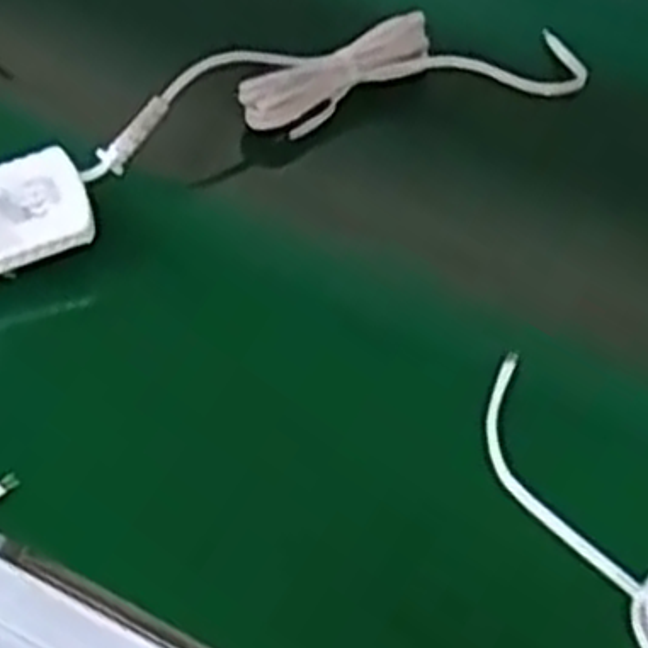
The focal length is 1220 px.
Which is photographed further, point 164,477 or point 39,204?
point 164,477

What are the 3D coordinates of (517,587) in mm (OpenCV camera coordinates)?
(80, 109, 521)

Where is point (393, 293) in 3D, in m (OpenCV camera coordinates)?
(0.029, -0.013, 0.519)

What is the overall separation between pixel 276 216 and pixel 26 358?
117mm

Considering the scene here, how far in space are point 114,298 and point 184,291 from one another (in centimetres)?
3.1

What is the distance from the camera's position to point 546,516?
364mm

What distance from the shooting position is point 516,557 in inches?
20.60

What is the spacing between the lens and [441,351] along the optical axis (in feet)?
1.727

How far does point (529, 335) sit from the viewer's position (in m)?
0.539

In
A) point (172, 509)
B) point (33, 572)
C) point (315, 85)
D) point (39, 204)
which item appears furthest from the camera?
point (172, 509)

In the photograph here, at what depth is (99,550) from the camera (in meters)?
0.477

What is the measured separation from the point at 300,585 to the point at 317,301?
0.381ft

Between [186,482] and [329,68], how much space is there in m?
0.172

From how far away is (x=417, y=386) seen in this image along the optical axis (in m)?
0.522

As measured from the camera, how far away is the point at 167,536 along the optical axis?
1.598ft

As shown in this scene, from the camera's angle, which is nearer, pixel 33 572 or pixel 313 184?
pixel 33 572

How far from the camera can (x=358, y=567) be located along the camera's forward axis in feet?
1.690

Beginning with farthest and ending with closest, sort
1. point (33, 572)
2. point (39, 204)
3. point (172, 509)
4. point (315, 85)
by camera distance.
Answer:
point (172, 509) > point (315, 85) > point (39, 204) > point (33, 572)

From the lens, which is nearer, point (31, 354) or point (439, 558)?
point (31, 354)

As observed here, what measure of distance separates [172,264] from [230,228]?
29mm

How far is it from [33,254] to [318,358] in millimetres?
151

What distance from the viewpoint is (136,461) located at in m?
0.476

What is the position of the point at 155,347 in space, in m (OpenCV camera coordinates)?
(-0.065, 0.009, 0.467)
